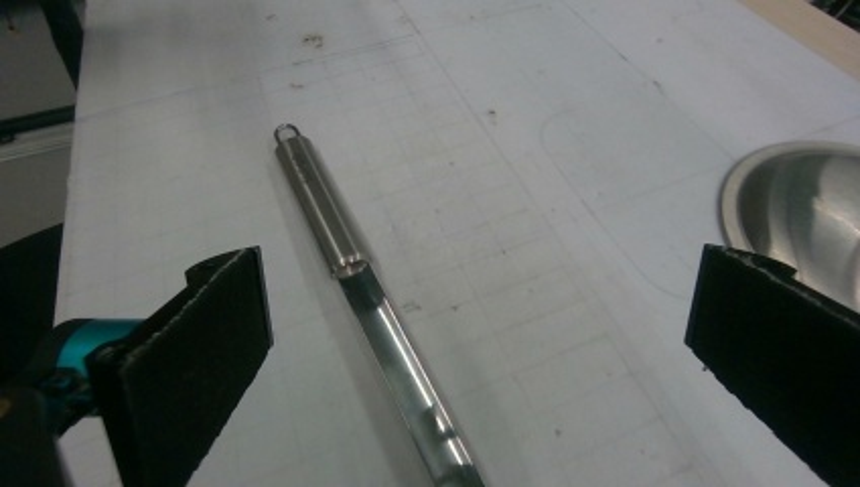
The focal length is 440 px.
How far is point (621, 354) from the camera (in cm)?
19.4
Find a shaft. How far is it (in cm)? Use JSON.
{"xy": [406, 374], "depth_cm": 19.2}
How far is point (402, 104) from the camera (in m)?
0.293
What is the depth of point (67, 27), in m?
0.346
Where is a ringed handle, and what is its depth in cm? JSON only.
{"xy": [317, 199], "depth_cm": 23.1}
